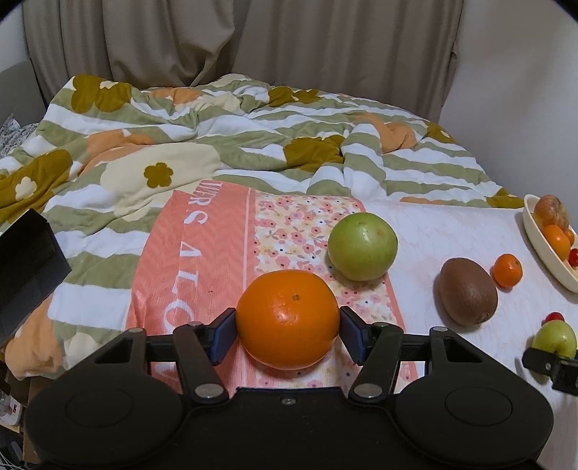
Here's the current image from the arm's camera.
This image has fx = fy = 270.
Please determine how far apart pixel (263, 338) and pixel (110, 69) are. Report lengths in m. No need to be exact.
1.37m.
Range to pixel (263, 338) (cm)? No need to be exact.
13cm.
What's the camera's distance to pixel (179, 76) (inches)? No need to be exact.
38in.
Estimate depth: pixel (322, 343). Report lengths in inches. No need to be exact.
5in.
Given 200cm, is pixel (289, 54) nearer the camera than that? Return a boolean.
True
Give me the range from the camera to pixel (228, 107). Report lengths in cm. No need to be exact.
81cm.
